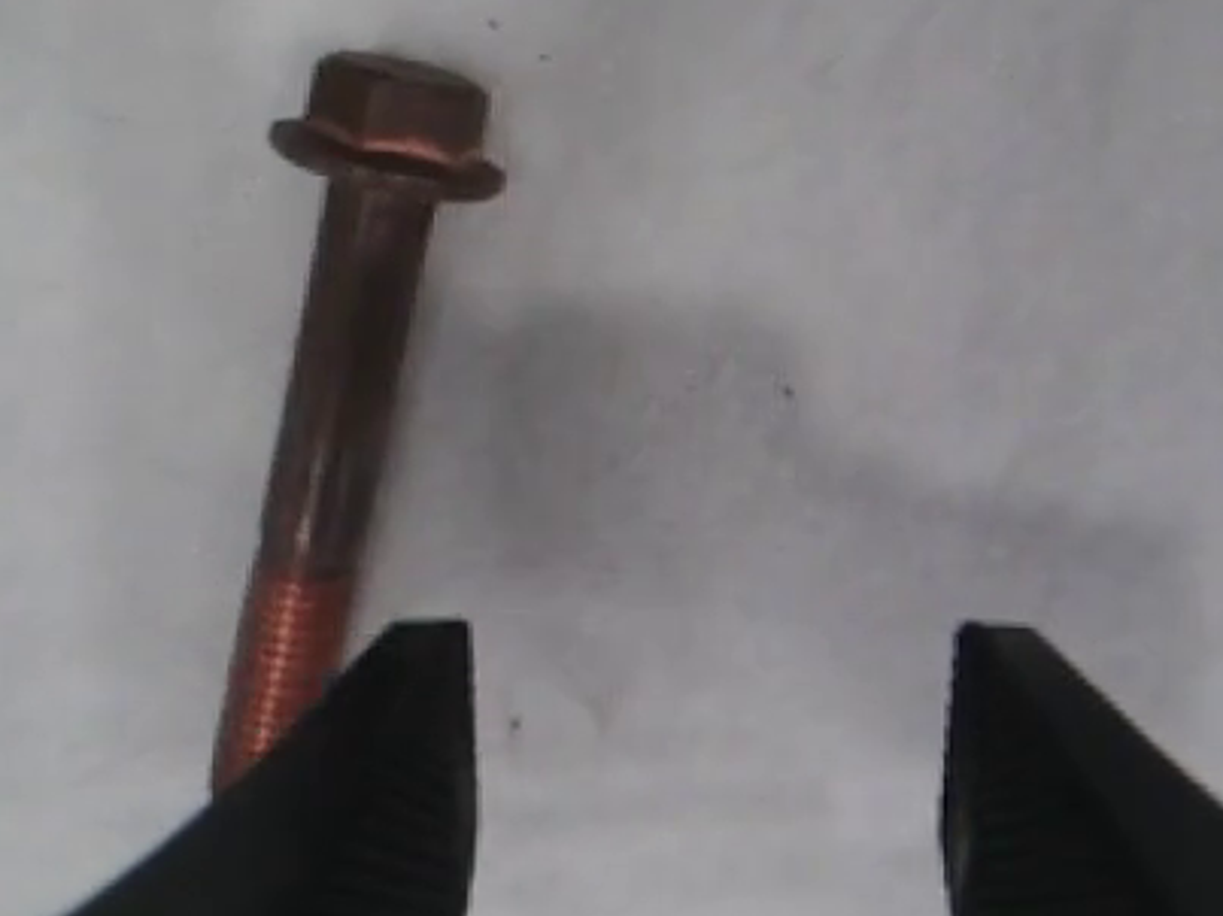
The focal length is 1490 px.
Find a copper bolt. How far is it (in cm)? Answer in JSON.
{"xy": [353, 410], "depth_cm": 13.7}
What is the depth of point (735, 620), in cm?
14.8
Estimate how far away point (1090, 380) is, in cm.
14.4
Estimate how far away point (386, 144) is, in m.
0.13
